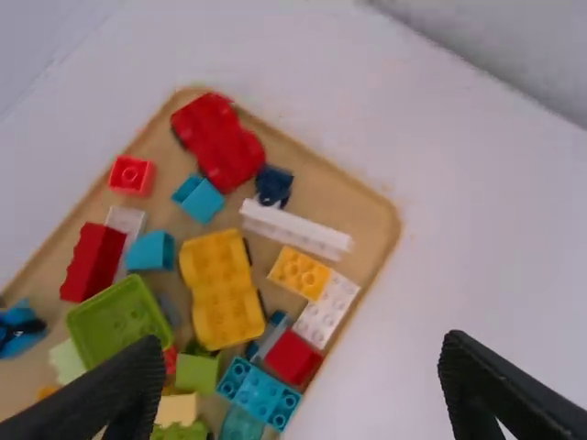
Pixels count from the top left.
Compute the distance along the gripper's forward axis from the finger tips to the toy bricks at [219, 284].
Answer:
About 18.5 centimetres.
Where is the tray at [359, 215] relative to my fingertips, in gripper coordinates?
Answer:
Right 5.7 centimetres, down 7.6 centimetres, forward 24.9 centimetres.
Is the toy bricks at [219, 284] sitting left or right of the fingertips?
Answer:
Left.
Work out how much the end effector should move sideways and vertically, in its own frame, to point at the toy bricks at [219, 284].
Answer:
Left 7.1 centimetres, down 11.1 centimetres.
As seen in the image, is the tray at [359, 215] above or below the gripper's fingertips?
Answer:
Above.
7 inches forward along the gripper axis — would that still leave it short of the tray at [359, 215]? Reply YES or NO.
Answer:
YES.
